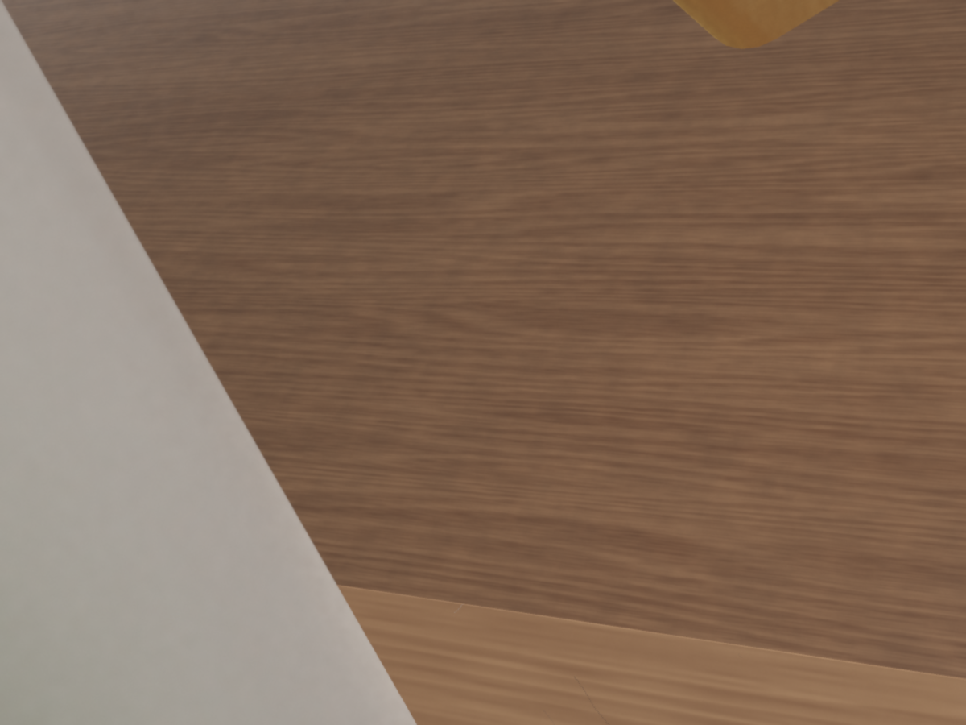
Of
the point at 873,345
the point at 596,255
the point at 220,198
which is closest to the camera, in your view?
the point at 873,345

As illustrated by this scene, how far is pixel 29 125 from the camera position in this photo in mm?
138

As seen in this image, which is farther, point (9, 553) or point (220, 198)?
point (220, 198)

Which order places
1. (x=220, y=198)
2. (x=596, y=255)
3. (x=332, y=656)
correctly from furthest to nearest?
(x=220, y=198), (x=596, y=255), (x=332, y=656)

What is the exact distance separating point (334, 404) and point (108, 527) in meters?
1.994

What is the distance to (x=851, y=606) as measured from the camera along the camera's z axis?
158.0 centimetres

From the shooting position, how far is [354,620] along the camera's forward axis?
0.676 ft

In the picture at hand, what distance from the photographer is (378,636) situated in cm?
62.2

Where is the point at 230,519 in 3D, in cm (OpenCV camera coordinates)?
(-3.1, 1.9, 16.7)

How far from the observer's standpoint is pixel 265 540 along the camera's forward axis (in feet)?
0.570

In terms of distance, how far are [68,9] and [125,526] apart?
3.846 meters

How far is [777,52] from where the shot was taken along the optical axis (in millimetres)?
2482

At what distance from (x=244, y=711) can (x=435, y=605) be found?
1.506ft

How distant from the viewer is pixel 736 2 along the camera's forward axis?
1.111 feet

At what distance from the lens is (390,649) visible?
24.18 inches

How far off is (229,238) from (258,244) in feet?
0.264

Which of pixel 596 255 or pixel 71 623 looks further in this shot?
pixel 596 255

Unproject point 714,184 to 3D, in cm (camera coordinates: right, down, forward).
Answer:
(37.8, -29.1, 225.1)

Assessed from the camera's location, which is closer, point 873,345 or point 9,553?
point 9,553

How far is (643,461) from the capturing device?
72.64 inches

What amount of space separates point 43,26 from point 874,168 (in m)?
2.413

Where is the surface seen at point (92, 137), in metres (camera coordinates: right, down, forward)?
(-0.873, -0.504, 3.088)

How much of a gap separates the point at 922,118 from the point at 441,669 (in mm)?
1843
